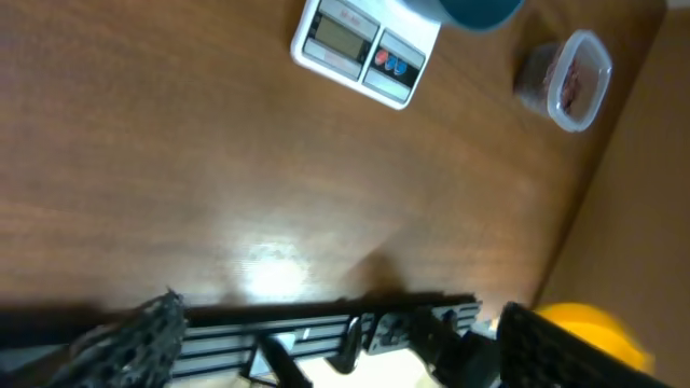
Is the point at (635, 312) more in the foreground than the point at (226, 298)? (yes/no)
No.

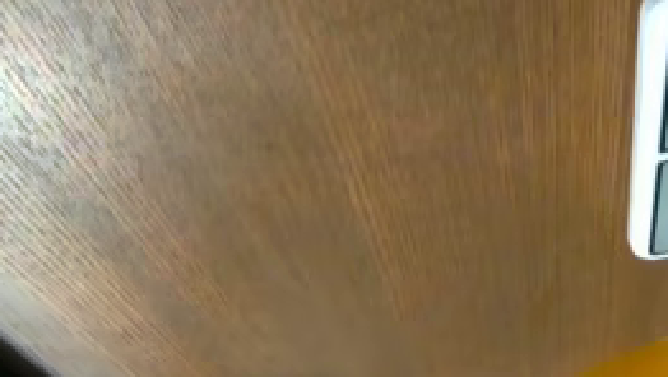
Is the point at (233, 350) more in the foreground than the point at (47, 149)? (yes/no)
No.

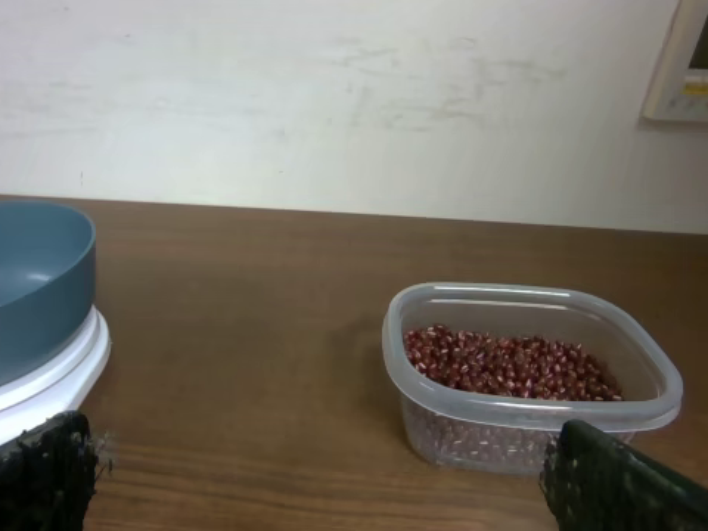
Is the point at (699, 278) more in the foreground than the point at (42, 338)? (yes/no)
No.

